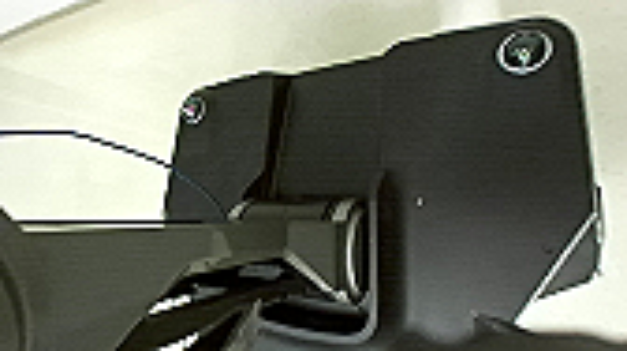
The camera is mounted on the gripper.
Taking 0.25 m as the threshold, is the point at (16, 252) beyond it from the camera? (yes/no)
No

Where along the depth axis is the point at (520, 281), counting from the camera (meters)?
0.359

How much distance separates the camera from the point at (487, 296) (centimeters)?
37.0

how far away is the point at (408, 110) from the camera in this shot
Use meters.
0.442

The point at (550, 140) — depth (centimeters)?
37.3

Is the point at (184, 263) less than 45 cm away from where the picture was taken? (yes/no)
Yes

